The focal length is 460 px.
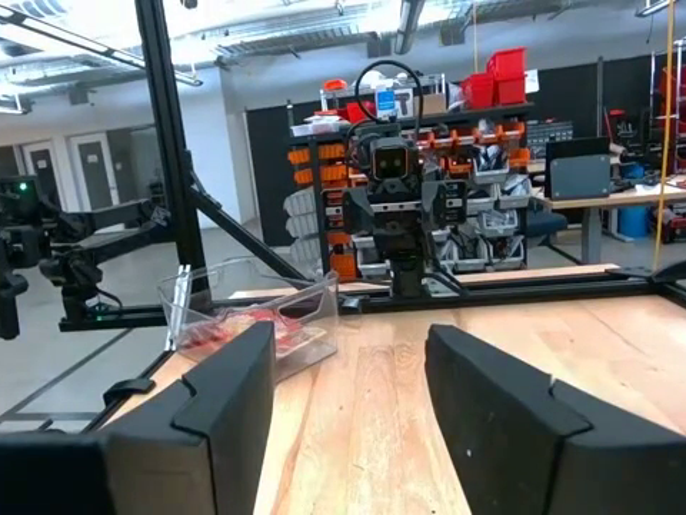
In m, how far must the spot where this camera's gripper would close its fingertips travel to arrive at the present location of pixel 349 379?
0.457

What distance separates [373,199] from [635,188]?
206.2 centimetres

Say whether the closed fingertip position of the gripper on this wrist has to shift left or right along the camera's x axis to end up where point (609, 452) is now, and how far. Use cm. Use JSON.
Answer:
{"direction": "right", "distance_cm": 2.8}

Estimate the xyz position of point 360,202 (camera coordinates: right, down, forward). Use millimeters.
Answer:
(21, -67, 563)

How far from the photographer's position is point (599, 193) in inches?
83.94

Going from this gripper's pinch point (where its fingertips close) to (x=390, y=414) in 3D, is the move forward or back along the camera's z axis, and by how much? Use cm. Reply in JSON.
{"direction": "forward", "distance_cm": 35.7}

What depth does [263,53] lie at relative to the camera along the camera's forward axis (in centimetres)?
481.4

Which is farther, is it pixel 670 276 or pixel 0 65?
pixel 0 65

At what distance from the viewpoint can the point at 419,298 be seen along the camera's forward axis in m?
0.756

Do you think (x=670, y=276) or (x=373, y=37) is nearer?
(x=670, y=276)

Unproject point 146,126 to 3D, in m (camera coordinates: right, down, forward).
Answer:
(-2.176, -1.448, 4.919)

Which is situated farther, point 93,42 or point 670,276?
point 93,42

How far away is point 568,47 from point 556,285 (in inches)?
184.37

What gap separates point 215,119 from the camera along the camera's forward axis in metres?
4.983

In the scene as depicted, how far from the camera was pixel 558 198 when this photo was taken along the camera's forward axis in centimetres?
217.1

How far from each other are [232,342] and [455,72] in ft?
17.108

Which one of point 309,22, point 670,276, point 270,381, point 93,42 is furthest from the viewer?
point 309,22

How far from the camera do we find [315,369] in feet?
1.910

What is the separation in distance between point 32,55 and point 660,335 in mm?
5563

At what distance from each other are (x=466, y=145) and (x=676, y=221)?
274.9cm

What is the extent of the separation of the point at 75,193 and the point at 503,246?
4677 mm

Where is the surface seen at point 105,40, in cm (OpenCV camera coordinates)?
(-229.0, -208.7, 423.0)

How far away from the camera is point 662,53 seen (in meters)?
4.253

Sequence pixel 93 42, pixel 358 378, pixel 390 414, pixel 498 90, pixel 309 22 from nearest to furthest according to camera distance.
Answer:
1. pixel 390 414
2. pixel 358 378
3. pixel 498 90
4. pixel 93 42
5. pixel 309 22

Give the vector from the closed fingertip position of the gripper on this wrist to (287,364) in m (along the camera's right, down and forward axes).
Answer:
(-0.070, 0.113, 0.458)

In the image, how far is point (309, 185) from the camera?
9.210 feet

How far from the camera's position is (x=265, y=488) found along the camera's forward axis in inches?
14.74
